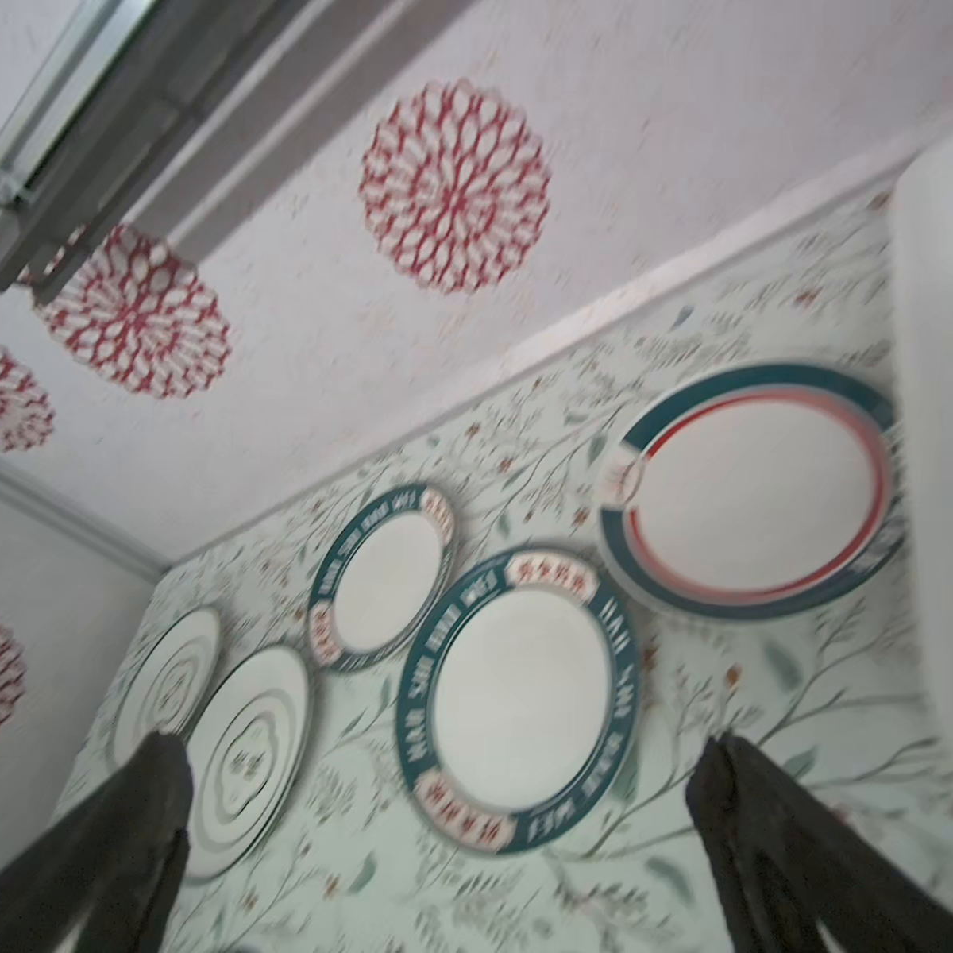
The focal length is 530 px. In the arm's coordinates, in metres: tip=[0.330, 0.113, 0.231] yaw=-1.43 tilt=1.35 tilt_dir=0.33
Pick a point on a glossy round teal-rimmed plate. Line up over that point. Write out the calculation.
Glossy round teal-rimmed plate: pixel (519, 677)
Spot straight below the gripper: (814, 946)
Offset right in the image ~ -0.121 m
Offset up in the image ~ 0.141 m
Image right, in the arm's axes = (cos(yaw), sin(yaw)) = (cos(-1.43), sin(-1.43)) = (0.140, -0.990)
Image up, in the arm's axes = (-sin(yaw), cos(yaw)) = (0.990, 0.140)
Move = offset right * image right + offset up * image up = -0.121 * (0.140, -0.990) + 0.141 * (0.990, 0.140) = (0.123, 0.140) m
Target = tip + move = (0.330, 0.113) + (0.123, 0.140) = (0.453, 0.253) m
Distance to move = sqrt(0.123**2 + 0.140**2) = 0.186 m
Lined up before the move (within 0.02 m)? 0.186 >= 0.02, so no
